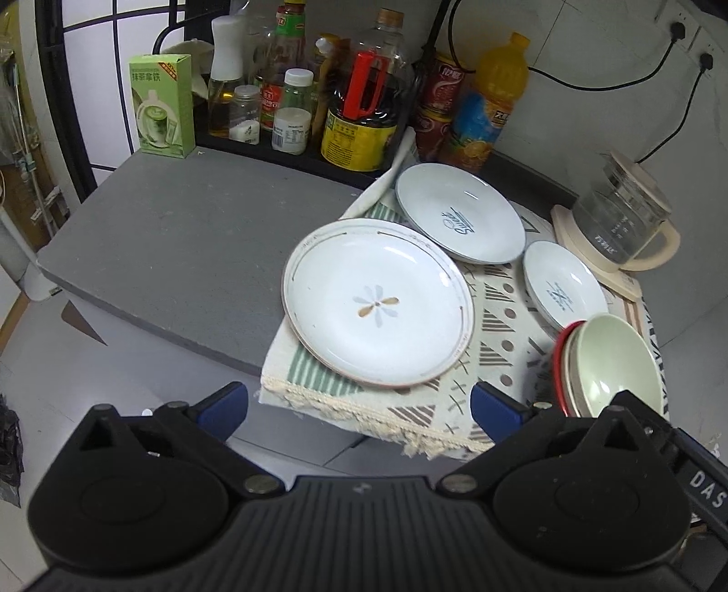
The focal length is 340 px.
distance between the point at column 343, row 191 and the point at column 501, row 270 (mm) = 242
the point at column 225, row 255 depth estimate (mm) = 352
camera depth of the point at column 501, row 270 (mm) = 433
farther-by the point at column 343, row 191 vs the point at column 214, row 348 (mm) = 158
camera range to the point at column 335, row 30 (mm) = 428
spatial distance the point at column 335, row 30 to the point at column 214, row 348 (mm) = 519
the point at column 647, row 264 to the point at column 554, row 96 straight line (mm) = 339
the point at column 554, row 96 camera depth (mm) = 431
